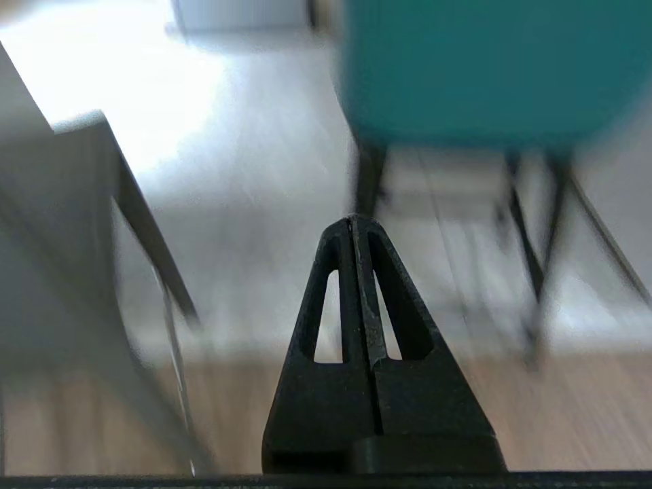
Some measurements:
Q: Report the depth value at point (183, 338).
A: Maybe 1017 millimetres.
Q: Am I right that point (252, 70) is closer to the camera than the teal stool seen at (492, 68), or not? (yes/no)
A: No
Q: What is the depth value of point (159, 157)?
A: I'd estimate 1513 millimetres.
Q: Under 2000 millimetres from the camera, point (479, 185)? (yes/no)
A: Yes
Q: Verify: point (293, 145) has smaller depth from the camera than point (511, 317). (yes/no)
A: No
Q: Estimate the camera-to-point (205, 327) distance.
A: The depth is 1039 millimetres.
